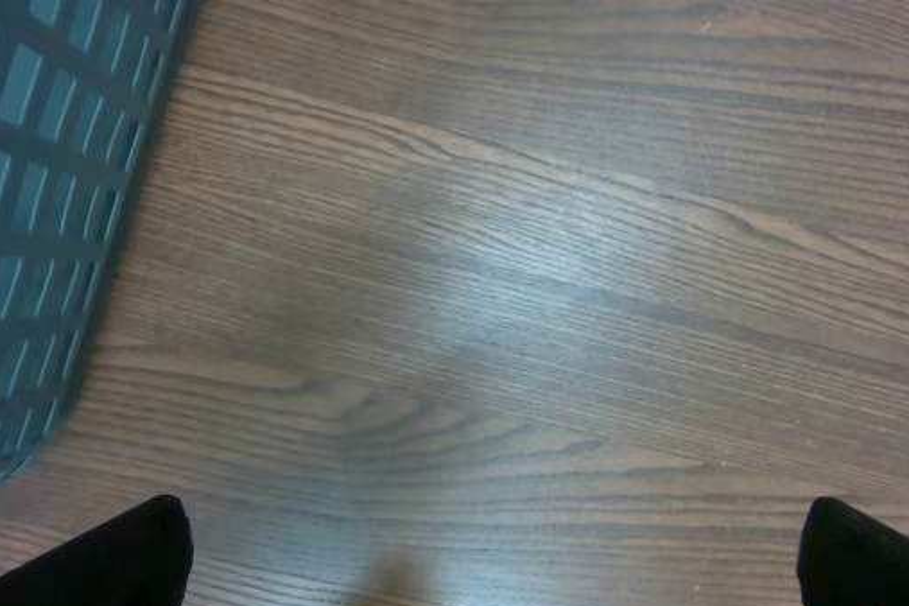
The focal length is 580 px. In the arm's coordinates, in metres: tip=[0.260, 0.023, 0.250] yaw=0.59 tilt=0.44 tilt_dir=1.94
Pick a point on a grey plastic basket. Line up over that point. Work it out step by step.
Grey plastic basket: at (43, 74)
Where the gripper would land: (438, 369)
Gap right in the picture ~ -0.143 m
Gap up in the picture ~ 0.116 m
Picture right, in the arm's axes = (cos(yaw), sin(yaw)) = (cos(0.59), sin(0.59)) = (0.831, 0.556)
Picture up, in the arm's axes = (-sin(yaw), cos(yaw)) = (-0.556, 0.831)
Move = gap right * picture right + gap up * picture up = -0.143 * (0.831, 0.556) + 0.116 * (-0.556, 0.831) = (-0.183, 0.017) m
New position = tip + move = (0.260, 0.023) + (-0.183, 0.017) = (0.077, 0.040) m
Length of the move = sqrt((-0.183)**2 + 0.017**2) = 0.184 m
Lined up already (within 0.02 m)? 0.184 >= 0.02, so no
